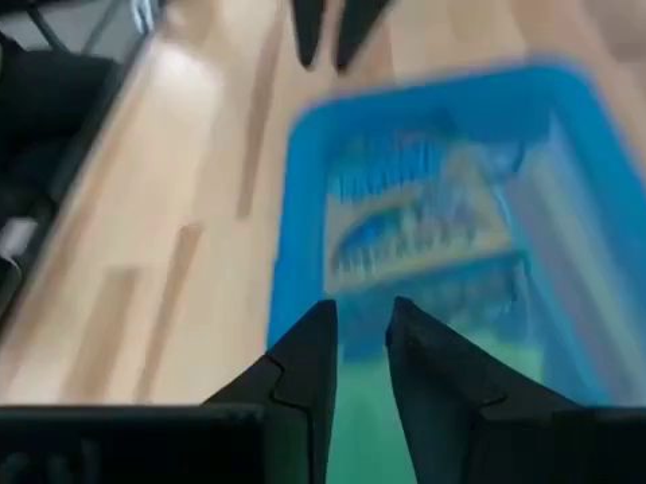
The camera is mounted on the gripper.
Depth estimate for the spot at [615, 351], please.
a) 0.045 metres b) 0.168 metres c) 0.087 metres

b)

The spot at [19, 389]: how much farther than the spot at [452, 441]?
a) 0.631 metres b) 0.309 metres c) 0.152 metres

c)

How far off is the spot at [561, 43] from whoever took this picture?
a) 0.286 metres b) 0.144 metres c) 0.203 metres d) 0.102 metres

a)

